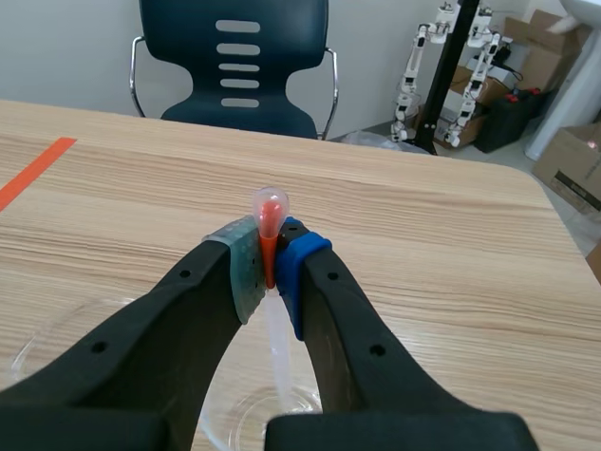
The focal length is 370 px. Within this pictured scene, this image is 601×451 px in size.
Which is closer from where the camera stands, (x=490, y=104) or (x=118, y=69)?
(x=118, y=69)

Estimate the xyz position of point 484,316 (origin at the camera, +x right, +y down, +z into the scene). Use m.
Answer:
(0.144, 0.071, 0.287)

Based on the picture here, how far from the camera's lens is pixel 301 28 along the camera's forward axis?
0.904m

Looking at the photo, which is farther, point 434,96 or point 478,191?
point 434,96

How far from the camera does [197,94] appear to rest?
1.065 metres

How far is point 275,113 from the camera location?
1081 millimetres

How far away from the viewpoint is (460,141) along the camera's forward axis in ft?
6.021

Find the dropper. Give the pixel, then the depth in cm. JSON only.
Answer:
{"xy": [270, 215], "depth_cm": 11.3}

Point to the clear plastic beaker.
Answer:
[39,342]

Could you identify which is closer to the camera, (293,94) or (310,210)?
(310,210)

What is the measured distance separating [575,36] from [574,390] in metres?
2.078

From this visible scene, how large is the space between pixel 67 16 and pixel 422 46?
3.877 ft

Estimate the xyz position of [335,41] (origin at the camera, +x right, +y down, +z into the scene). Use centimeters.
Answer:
(13.2, -69.1, 138.0)

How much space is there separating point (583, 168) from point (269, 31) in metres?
1.454

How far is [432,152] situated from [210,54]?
1.188 meters

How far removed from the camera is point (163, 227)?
1.070 ft

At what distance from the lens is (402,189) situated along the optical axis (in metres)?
0.395

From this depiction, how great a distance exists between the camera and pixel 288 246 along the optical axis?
0.106 meters

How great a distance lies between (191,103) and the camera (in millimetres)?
1066
